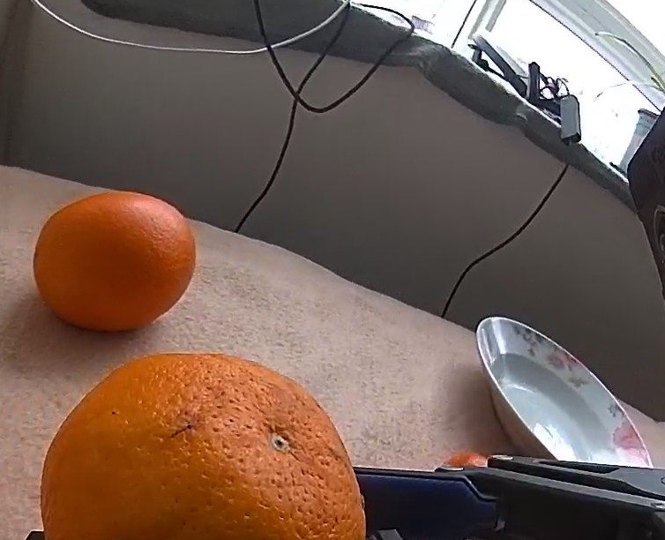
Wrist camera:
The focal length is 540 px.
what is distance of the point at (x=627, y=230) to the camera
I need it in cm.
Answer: Around 59.1cm.
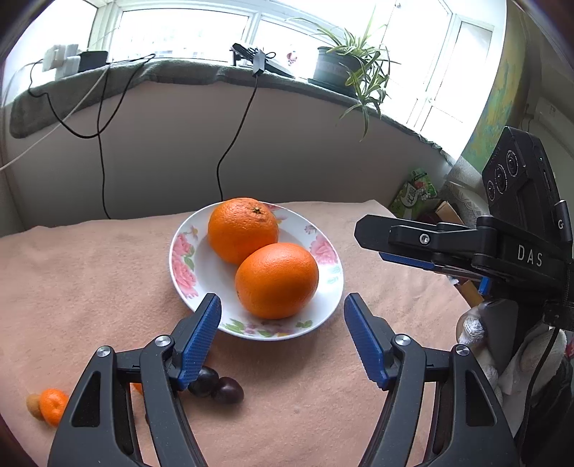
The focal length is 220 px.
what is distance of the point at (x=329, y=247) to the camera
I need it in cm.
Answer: Around 25.4cm.
